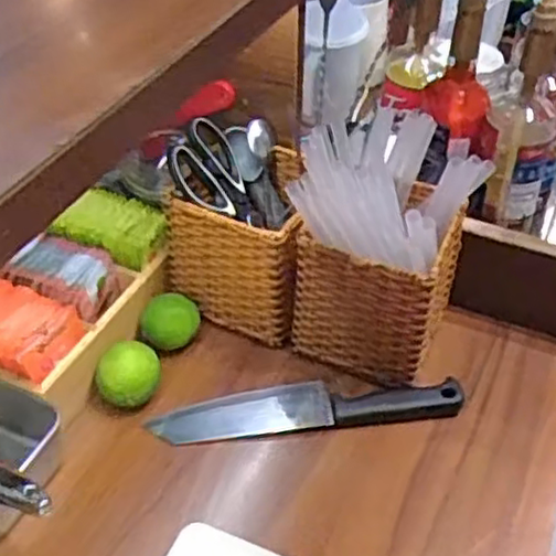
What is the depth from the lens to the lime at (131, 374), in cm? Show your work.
Edge pixels: (127, 339), (127, 410)
True size parallel to the image plane ≈ 6.1 cm
Size in the image = 410 − 339 = 71 px
Focal length ≈ 780 px
Depth = focal length × true size / size in the image = 780 × 6.1 / 71 = 67.0 cm
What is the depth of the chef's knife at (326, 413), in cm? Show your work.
Edge pixels: (146, 424), (463, 389)
True size parallel to the image plane ≈ 28.0 cm
Size in the image = √((463 − 146)² + (424 − 389)²) = 319 px
Depth = focal length × true size / size in the image = 780 × 28.0 / 319 = 68.5 cm
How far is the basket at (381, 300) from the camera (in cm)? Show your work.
Edge pixels: (292, 348), (462, 208)
True size parallel to the image plane ≈ 20.2 cm
Size in the image = √((462 − 292)² + (348 − 208)²) = 220 px
Depth = focal length × true size / size in the image = 780 × 20.2 / 220 = 71.6 cm
